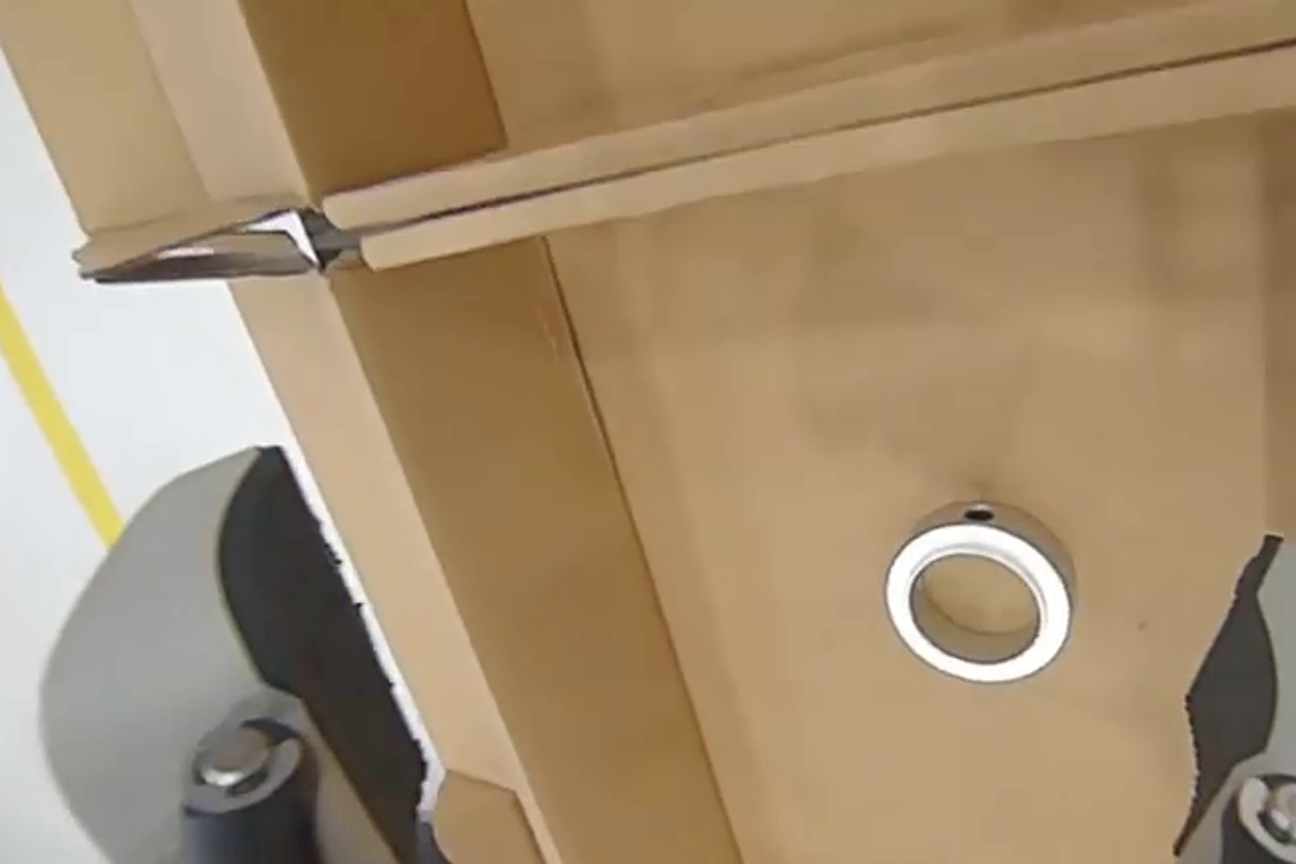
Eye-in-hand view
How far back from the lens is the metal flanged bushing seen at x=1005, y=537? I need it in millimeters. About 245 mm.
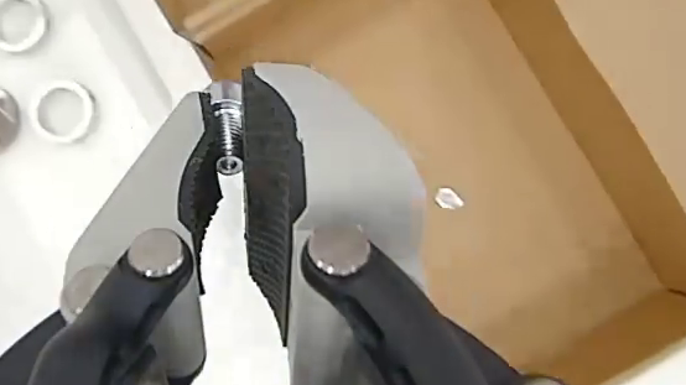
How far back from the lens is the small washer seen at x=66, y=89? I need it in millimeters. About 465 mm.
